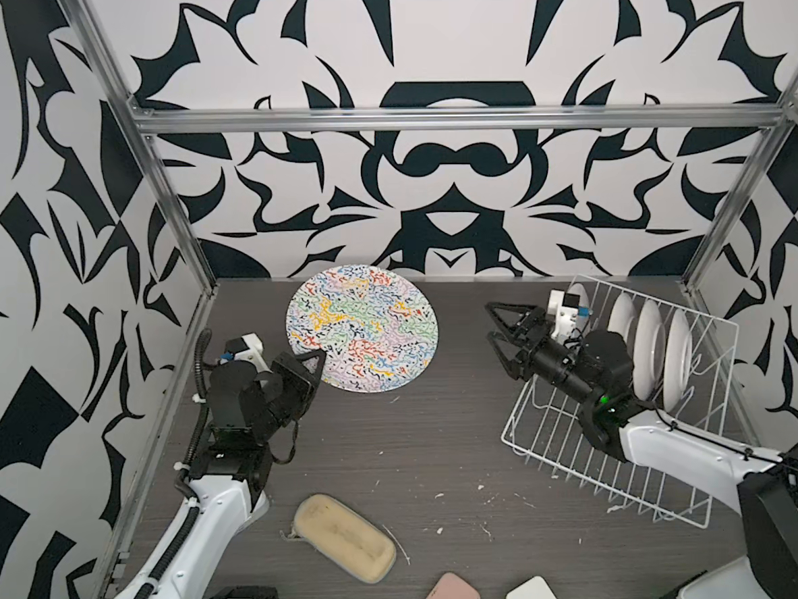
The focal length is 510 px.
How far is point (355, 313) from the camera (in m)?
0.882
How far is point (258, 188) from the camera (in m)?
1.109
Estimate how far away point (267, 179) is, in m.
1.090
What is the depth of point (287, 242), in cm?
120.3
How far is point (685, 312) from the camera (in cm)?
104.3
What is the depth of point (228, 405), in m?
0.609
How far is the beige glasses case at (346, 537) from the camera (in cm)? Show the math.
Opposite edges: (297, 507), (395, 567)
Physical span ≈ 18.7 cm
Apparent span = √((395 - 297)² + (567 - 507)²) = 115 px
Depth = focal length · physical span / apparent span = 510 · 18.7 / 115 = 82.9 cm
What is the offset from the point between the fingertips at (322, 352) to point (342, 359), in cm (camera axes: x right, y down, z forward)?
3.1, 1.2, 0.3
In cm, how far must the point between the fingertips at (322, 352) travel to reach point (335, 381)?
5.6
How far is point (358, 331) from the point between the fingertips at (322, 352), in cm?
7.2
